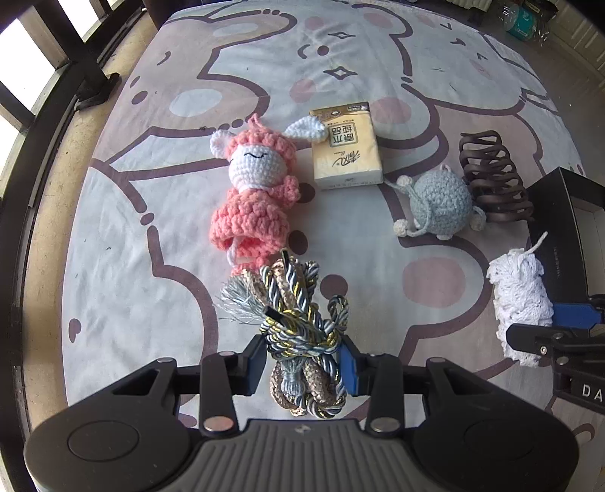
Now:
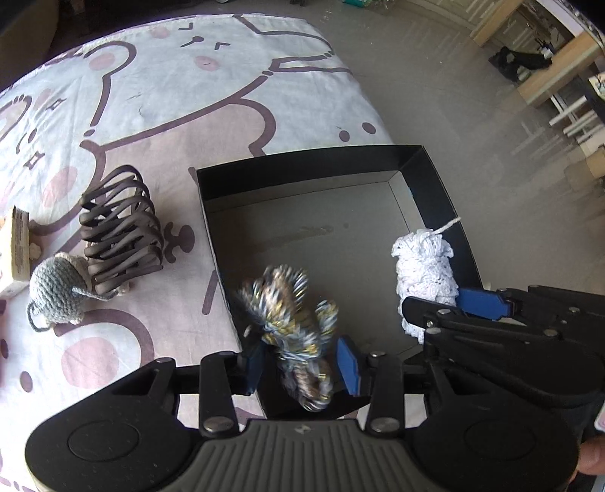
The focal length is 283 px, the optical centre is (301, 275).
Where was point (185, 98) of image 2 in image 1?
[481, 93]
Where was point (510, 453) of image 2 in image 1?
on the gripper
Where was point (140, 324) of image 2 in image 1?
[485, 259]
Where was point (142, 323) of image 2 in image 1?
[486, 259]
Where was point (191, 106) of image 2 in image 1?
[488, 103]
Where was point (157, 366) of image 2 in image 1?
on the gripper
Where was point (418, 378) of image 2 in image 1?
on the gripper
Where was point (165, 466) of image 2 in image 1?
on the gripper
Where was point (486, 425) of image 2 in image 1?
on the gripper
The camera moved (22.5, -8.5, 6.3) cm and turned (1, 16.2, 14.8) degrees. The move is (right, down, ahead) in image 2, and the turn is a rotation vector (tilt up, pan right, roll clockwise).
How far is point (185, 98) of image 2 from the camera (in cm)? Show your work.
Match in image 1: (481, 93)
Lens distortion: too large to triangulate
Depth by eye ≈ 25.6 cm
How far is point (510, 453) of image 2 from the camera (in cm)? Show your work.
Match in image 1: it moves with the camera, so can't triangulate
Depth by eye ≈ 4.0 cm
